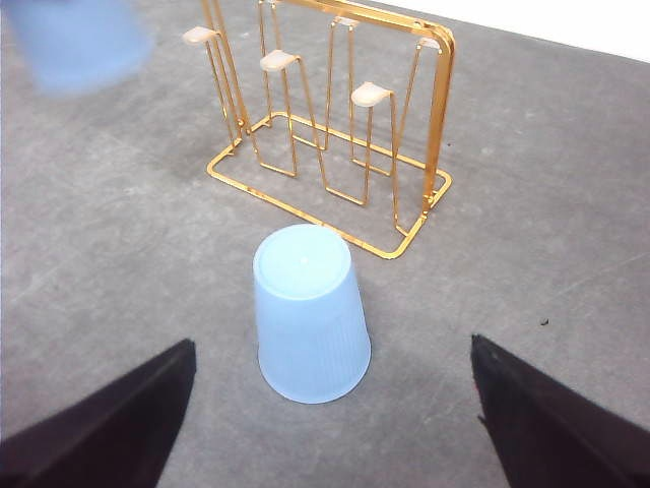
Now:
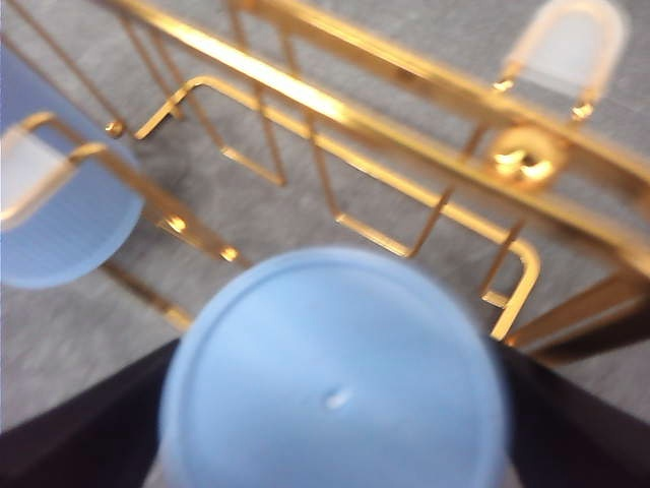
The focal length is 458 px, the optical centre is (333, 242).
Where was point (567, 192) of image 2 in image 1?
[464, 154]
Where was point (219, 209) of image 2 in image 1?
[291, 161]
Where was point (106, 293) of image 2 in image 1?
[232, 192]
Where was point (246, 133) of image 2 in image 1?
[303, 133]
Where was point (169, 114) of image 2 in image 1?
[262, 126]
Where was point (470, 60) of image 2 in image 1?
[415, 108]
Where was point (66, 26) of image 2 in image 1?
[201, 92]
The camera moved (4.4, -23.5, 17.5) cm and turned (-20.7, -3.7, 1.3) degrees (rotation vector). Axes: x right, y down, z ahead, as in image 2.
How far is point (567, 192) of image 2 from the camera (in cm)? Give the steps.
In image 1: (464, 154)
Lens distortion: small
Without the rotation = (464, 154) rotated by (20.7, 3.7, -1.3) degrees = (516, -48)
Shift in y = -48 − 192 = -240 px
Pixels from centre = -48 − 242 = -290 px
Depth = (focal length × move down − pixels from centre × move ahead) ÷ shift = (458 × (-23.5) − (-290) × 17.5) ÷ (-240) = (-10763 − (-5075)) ÷ (-240) = -5688 ÷ (-240) = 23.7 cm
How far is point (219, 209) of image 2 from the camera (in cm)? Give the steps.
In image 1: (291, 161)
Lens distortion: small
Without the rotation = (291, 161) rotated by (20.7, 3.7, -1.3) degrees = (313, -29)
Shift in y = -29 − 209 = -238 px
Pixels from centre = -29 − 242 = -271 px
Depth = (focal length × move down − pixels from centre × move ahead) ÷ shift = (458 × (-23.5) − (-271) × 17.5) ÷ (-238) = (-10763 − (-4742.5)) ÷ (-238) = -6020.5 ÷ (-238) = 25.3 cm
